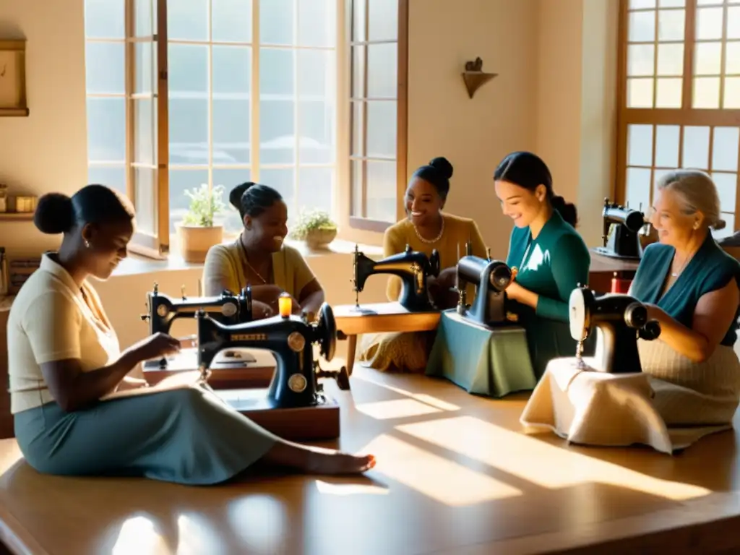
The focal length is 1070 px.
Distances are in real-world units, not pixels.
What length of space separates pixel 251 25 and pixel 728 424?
4.44 m

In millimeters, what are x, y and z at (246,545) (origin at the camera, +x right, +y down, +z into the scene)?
(-269, 584, 2322)

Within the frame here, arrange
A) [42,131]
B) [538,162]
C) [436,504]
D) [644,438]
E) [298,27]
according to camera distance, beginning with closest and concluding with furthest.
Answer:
[436,504]
[644,438]
[538,162]
[42,131]
[298,27]

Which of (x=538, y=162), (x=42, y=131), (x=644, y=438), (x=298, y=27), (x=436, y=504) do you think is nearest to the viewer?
(x=436, y=504)

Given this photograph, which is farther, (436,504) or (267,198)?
(267,198)

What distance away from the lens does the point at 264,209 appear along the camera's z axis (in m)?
4.12

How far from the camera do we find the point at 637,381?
10.1ft

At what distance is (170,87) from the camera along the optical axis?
653cm

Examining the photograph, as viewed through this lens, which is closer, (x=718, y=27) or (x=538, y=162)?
(x=538, y=162)

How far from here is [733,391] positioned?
3.29m

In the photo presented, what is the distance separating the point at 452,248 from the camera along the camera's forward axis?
4652mm

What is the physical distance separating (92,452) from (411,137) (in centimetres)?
431

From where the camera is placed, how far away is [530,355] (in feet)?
12.6

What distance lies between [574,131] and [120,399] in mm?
4586

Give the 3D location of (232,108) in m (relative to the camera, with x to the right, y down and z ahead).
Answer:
(-0.88, -1.07, 6.80)

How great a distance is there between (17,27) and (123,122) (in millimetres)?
906

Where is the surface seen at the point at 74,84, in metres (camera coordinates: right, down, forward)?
(-1.61, -1.06, 5.84)

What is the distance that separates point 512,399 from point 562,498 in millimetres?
978

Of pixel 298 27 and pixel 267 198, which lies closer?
pixel 267 198

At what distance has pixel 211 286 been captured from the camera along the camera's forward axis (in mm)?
4098

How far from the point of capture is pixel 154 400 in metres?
2.80

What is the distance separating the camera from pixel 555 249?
3783 millimetres

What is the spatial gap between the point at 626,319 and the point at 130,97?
402 cm
